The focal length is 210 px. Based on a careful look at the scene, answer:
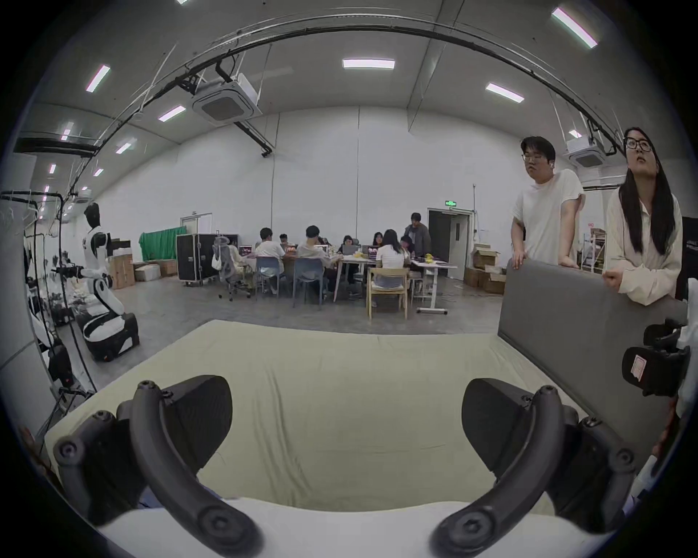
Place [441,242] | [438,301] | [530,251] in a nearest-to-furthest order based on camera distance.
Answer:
[530,251]
[438,301]
[441,242]

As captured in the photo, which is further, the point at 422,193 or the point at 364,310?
the point at 422,193

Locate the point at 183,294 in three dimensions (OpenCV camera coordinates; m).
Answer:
(-3.618, 0.320, 3.546)

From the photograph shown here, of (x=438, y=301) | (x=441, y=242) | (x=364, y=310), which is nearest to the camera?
(x=364, y=310)

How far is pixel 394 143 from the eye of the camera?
16.549ft

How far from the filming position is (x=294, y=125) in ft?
16.582

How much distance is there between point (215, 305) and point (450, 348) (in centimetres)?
355.5

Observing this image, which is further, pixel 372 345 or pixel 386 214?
pixel 386 214

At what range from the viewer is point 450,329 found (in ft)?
8.169

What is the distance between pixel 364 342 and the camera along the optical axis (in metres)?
1.091

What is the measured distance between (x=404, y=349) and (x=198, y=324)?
105.33 inches

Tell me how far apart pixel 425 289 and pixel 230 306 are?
3.470 m

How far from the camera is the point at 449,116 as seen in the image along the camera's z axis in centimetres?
463.3

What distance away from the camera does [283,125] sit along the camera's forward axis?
5.061 metres

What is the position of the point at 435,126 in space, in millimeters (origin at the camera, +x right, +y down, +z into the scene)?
(2612, -4654, 4799)

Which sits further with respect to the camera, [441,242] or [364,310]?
[441,242]

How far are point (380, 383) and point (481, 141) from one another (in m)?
7.455

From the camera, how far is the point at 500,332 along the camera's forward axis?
1098 mm

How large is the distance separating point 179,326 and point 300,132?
5.953 meters

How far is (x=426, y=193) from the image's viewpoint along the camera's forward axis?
5.285 metres

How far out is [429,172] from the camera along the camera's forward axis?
5142mm

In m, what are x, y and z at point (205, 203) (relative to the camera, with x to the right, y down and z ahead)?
(-4.885, -2.593, 5.635)

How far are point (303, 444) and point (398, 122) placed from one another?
6980 millimetres
